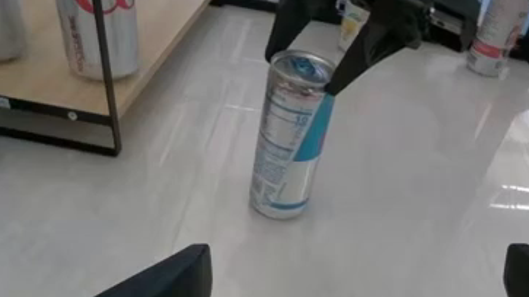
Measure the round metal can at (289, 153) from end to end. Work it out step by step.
Real size ~ 14.2 cm
Edge pixels: (279, 217), (306, 53)
Size in pixels = sqrt((306 - 279)**2 + (217 - 53)**2) = 166 px
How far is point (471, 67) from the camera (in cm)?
77.7
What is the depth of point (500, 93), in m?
0.73
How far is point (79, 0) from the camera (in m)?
0.39
